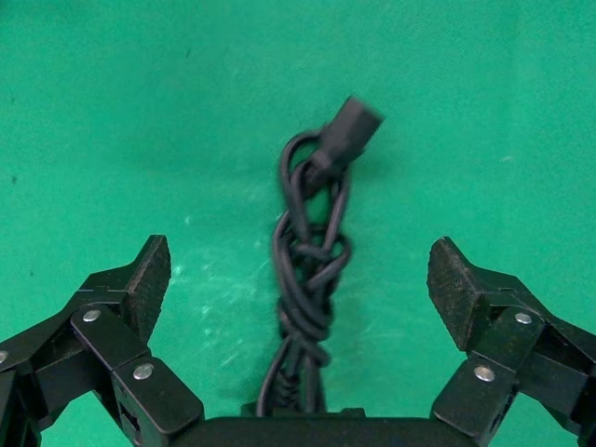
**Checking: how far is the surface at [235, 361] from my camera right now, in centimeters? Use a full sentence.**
In camera coordinates, the surface at [235, 361] has a depth of 24.8 centimeters.

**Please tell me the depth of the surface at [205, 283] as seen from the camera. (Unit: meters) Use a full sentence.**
The camera sees the surface at [205, 283] at a depth of 0.242 meters.

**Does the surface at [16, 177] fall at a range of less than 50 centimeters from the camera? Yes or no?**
Yes

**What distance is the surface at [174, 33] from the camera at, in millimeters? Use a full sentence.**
The z-distance from the camera to the surface at [174, 33] is 225 millimeters.

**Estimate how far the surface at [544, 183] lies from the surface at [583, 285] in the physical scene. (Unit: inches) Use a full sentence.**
Measured point to point, the surface at [583, 285] and the surface at [544, 183] are 2.7 inches apart.

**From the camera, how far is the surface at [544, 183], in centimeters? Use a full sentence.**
The surface at [544, 183] is at a depth of 25.2 centimeters.

